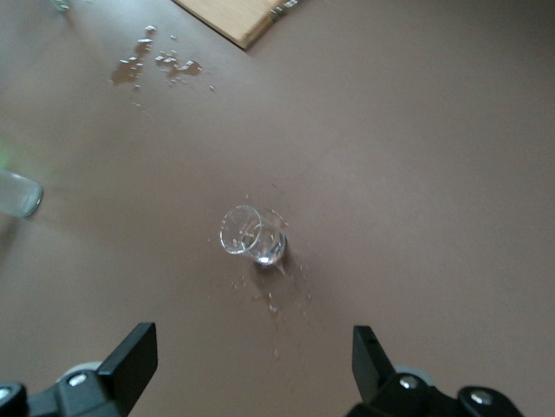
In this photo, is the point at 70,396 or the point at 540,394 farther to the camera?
the point at 540,394

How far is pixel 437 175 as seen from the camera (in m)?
0.315

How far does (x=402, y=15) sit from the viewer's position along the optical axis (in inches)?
15.75

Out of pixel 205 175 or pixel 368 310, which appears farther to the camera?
pixel 205 175

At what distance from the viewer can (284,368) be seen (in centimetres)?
31.3

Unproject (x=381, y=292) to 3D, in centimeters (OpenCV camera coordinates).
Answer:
(9.1, 7.4, 30.0)

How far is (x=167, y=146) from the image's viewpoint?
50.6 centimetres

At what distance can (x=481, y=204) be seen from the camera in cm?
28.9

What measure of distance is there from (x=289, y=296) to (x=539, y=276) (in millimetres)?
210

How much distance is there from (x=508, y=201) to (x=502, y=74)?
0.433 ft

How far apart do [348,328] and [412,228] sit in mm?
108

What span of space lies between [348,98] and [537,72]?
17.9cm

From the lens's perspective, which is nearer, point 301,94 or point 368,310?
point 368,310

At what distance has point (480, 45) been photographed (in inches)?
13.47

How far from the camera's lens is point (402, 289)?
0.293 m

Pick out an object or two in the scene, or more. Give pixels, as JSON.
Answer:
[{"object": "tiny clear glass cup", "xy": [251, 236]}]

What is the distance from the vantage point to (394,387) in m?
0.102

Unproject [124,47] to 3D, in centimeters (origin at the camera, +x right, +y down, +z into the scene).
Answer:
(-31.8, -33.3, 68.1)
